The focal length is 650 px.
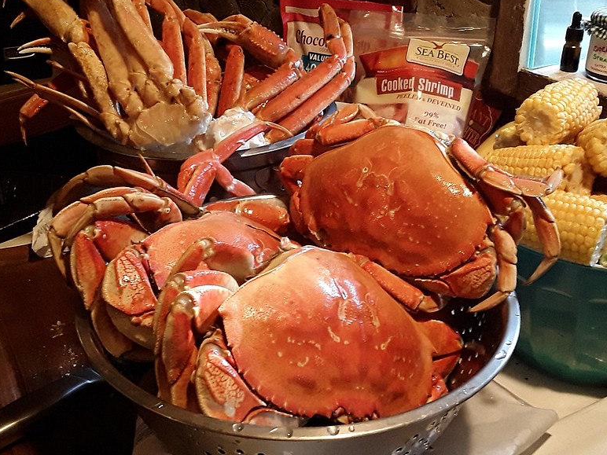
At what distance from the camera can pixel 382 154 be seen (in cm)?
66

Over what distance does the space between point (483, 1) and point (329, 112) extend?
12.6 inches

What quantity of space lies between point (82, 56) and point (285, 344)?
2.37 ft

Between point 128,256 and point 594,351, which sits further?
point 594,351

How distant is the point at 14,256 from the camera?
1009mm

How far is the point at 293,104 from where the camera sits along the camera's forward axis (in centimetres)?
106

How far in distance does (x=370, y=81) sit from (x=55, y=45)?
0.56 meters

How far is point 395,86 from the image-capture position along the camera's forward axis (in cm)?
112

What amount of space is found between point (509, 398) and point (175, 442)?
407 millimetres

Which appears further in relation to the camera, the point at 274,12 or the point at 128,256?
the point at 274,12

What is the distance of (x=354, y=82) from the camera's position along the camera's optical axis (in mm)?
1203

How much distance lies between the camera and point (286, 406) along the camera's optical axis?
1.64 ft

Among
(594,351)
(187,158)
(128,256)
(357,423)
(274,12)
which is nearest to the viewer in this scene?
(357,423)

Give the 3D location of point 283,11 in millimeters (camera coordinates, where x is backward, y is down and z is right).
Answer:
(-1293, -438, -41)

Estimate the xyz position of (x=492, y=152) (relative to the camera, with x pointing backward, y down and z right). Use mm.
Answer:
(-828, -97, 245)

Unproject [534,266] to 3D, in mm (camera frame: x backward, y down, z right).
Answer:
(-727, 44, 260)

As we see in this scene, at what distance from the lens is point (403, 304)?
626 mm

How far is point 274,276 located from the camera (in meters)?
0.54

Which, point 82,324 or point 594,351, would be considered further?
point 594,351

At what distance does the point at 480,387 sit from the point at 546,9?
755 mm

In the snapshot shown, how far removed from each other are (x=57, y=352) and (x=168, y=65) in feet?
1.55

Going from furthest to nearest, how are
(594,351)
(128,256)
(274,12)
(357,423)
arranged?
(274,12) → (594,351) → (128,256) → (357,423)

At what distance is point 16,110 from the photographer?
5.07 feet
